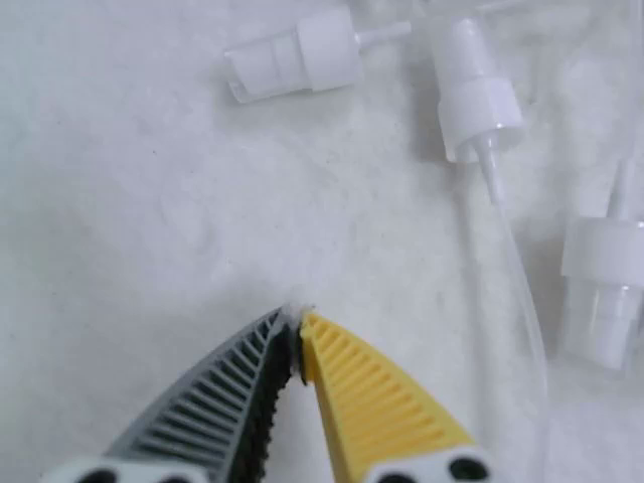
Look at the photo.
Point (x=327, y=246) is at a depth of 145 millimetres.
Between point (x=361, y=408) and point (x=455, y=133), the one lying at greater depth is point (x=455, y=133).
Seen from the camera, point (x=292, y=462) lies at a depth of 138 millimetres.
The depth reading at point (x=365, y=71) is 151 millimetres.
